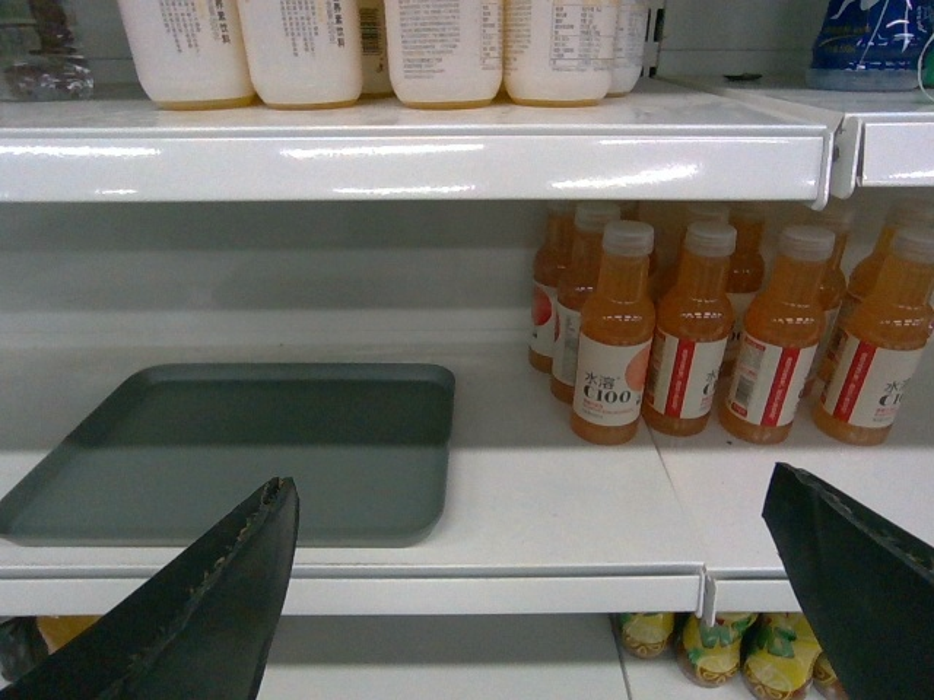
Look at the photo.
Only counting the approach direction, the tray near (361, 460) is forward of the fingertip plane by 320 mm.
To grasp the tray near (361, 460), the jaws have to slide left.
